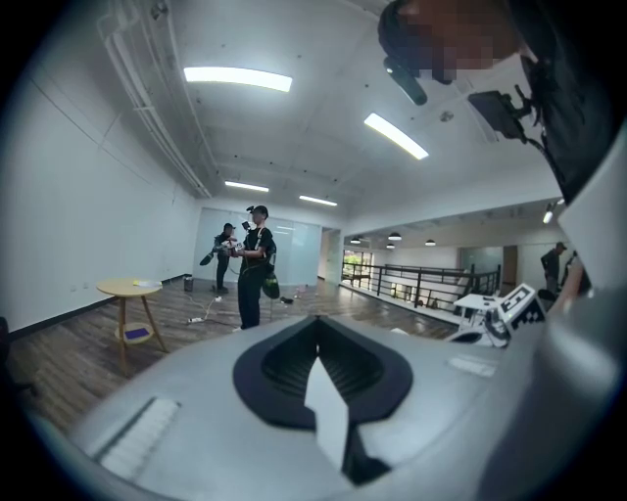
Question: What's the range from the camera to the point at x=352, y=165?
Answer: The camera is 340 cm from the point at x=352, y=165.

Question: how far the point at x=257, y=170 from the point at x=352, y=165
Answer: Roughly 247 cm.

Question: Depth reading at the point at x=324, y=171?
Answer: Approximately 379 cm.

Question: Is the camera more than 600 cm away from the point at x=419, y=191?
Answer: nope

